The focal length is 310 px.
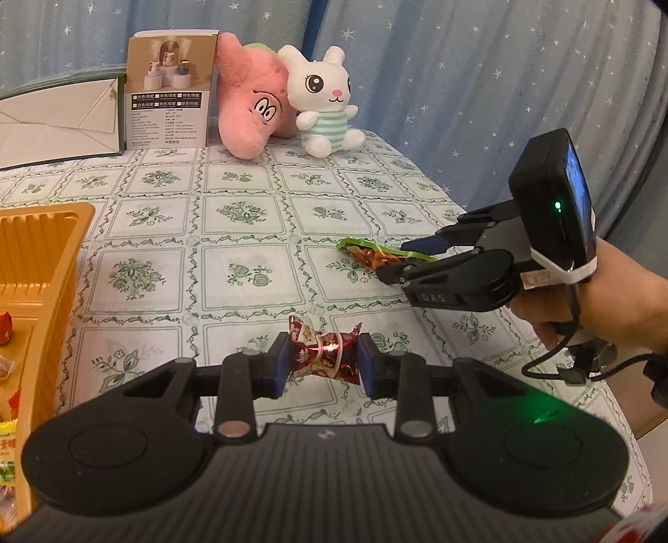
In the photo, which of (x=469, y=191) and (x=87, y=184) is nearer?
(x=87, y=184)

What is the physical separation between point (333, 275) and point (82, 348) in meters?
0.226

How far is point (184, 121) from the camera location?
400 millimetres

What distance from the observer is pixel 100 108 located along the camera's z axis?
12.42 inches

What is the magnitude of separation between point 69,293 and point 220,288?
0.127 metres

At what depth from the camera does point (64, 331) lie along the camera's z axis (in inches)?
6.81

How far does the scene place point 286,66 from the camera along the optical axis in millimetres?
408

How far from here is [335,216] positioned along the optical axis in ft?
1.175

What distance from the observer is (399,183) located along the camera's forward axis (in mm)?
479

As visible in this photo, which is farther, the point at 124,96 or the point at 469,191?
the point at 469,191

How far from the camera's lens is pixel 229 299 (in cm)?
24.1

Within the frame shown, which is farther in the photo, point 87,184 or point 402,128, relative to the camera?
point 402,128

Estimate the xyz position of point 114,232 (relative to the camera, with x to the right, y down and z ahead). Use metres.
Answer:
(-0.212, -0.032, 0.259)

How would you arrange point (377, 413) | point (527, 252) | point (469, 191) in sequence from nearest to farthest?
point (527, 252) < point (377, 413) < point (469, 191)

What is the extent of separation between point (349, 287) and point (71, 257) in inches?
8.93

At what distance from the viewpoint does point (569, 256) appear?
0.129m

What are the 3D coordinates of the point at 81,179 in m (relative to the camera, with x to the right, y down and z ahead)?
(-0.329, -0.114, 0.312)

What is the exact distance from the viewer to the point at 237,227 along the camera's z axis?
0.305 m

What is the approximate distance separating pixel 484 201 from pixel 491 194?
0.037m

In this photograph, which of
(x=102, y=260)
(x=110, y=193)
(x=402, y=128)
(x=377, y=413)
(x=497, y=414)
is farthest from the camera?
(x=402, y=128)

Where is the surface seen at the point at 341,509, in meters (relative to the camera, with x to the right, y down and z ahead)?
(0.003, 0.040, 0.039)

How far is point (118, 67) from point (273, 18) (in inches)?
12.31

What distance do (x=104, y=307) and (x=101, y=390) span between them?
0.239 ft
